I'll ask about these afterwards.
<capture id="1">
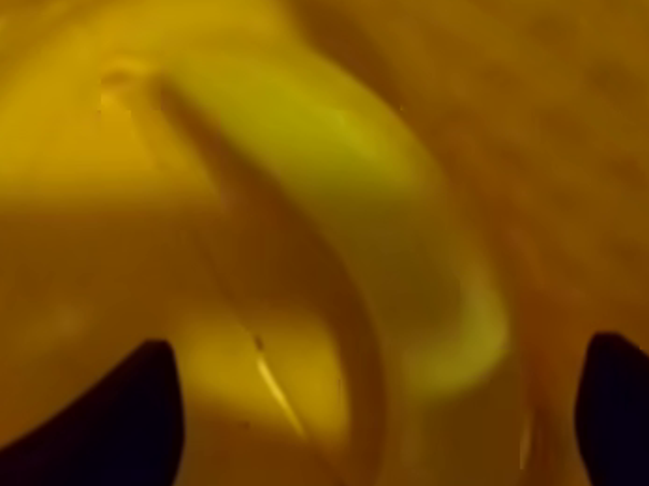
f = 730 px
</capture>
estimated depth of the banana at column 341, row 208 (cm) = 17.9
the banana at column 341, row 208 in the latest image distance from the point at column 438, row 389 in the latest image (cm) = 5.2
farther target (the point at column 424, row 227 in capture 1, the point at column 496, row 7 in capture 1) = point at column 424, row 227 in capture 1
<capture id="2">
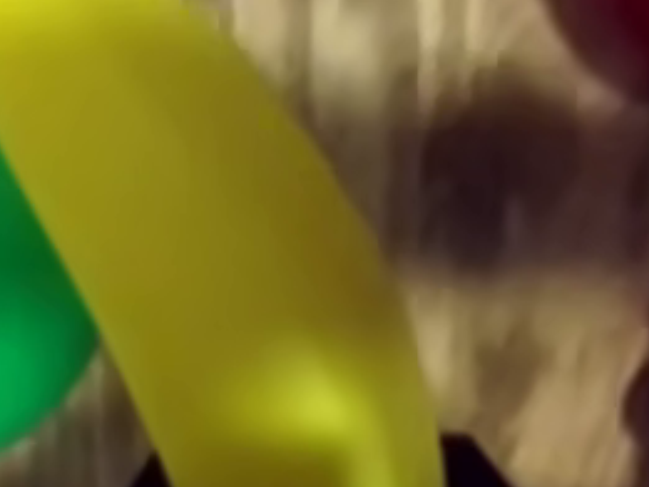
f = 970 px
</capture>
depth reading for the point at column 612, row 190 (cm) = 18.6
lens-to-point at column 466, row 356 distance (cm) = 19.2
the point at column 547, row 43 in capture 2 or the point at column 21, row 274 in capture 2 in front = point at column 21, row 274 in capture 2
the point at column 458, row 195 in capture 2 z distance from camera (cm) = 18.7
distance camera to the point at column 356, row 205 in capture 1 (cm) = 17.8
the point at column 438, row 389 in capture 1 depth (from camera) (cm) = 17.8
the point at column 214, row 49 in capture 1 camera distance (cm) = 18.6
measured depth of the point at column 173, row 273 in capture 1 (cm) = 19.5
